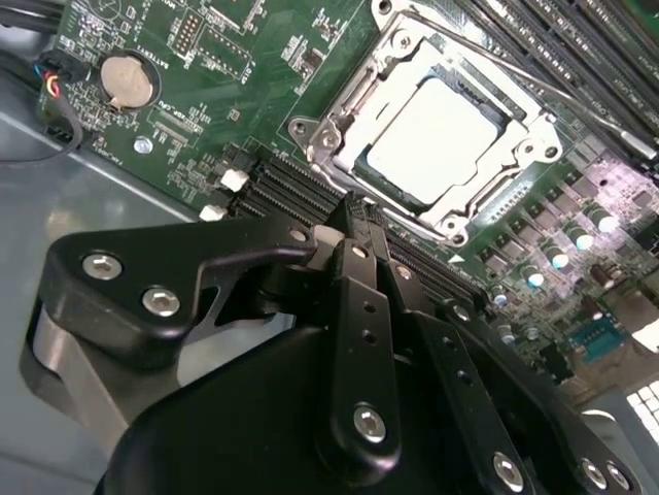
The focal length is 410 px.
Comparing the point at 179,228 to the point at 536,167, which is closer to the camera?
the point at 179,228

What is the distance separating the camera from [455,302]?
4.82 inches

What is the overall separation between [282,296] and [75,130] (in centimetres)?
11.7

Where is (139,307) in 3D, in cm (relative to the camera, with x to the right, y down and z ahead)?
(-3.1, 1.0, 6.7)

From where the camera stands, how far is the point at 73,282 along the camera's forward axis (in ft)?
0.213

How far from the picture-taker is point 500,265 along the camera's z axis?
0.662 ft

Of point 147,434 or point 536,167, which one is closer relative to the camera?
point 147,434

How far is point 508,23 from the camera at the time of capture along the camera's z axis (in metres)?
0.147

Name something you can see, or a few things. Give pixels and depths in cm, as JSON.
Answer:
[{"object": "round coin battery", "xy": [126, 80], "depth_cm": 15.8}, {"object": "green motherboard", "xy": [216, 72], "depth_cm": 16.1}, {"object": "cpu cover", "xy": [535, 144], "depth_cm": 16.7}]

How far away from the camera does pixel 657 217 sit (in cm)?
19.3

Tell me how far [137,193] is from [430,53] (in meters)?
0.137

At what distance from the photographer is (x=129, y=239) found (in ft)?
0.259

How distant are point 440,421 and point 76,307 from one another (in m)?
0.066

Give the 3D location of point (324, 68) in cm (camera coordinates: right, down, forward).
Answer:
(-0.1, -6.9, 16.0)

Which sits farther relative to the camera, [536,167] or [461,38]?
[536,167]

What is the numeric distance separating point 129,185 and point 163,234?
0.115 metres

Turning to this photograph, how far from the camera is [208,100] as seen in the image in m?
0.168

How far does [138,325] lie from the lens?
64mm
